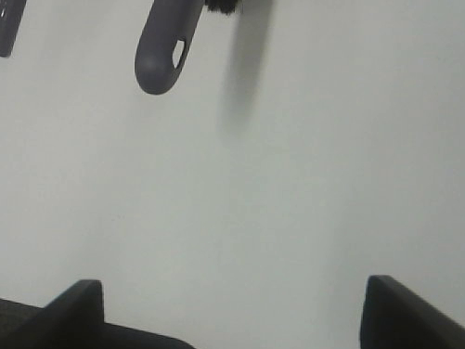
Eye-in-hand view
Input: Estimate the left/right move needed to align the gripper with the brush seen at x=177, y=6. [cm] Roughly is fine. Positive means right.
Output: -3
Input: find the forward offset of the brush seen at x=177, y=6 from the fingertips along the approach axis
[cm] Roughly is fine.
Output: 22
